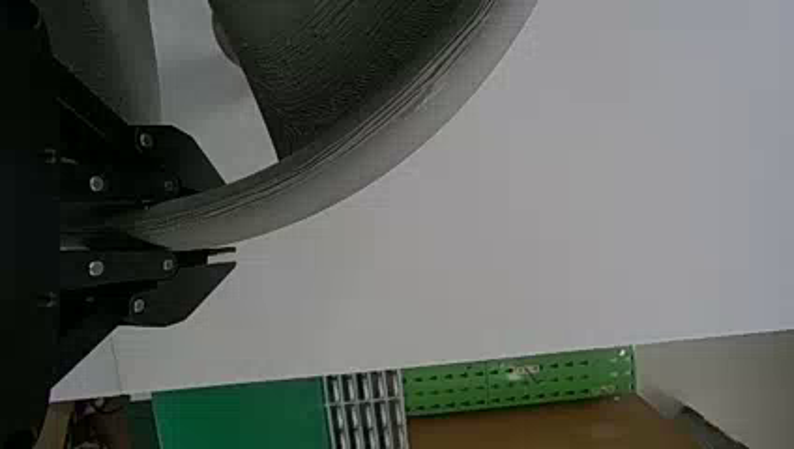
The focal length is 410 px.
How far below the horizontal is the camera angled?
84 degrees

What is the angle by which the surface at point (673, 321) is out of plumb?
90 degrees

